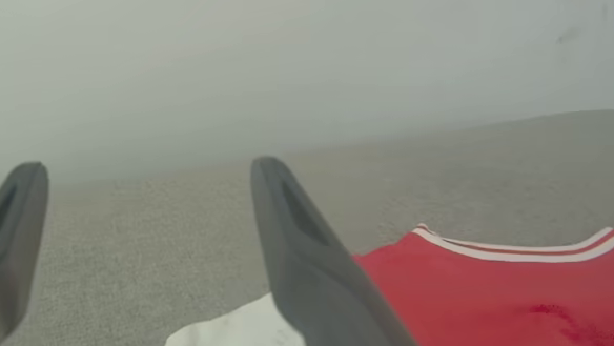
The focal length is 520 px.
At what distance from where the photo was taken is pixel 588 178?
1.654ft

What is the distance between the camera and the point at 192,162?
619 mm

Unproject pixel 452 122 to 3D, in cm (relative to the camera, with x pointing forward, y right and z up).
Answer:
(77.9, 19.4, 7.2)

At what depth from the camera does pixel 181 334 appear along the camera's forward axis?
0.919 ft

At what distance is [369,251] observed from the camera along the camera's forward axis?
0.368 meters

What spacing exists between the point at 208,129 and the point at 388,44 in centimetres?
24.4

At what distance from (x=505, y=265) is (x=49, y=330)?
28.1 centimetres

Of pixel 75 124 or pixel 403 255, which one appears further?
pixel 75 124

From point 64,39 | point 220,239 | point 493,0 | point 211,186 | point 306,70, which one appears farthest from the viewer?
point 493,0

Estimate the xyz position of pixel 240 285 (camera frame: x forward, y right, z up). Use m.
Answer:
(0.321, -0.041, -0.069)

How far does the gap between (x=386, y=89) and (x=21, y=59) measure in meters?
0.447

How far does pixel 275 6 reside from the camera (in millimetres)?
568

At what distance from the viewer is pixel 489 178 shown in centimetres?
48.3

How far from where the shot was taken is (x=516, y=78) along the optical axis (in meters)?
0.790

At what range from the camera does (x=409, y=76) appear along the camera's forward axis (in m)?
0.704

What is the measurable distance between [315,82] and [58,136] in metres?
0.312

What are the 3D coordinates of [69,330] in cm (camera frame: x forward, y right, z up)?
(27.0, -13.0, -8.9)

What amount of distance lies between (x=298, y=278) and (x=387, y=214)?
13.10 inches

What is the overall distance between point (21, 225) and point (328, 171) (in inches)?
15.50

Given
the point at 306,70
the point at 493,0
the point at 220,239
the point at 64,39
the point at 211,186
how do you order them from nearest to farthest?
the point at 220,239
the point at 211,186
the point at 64,39
the point at 306,70
the point at 493,0

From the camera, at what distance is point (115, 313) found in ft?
0.939

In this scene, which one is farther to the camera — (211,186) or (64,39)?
(64,39)
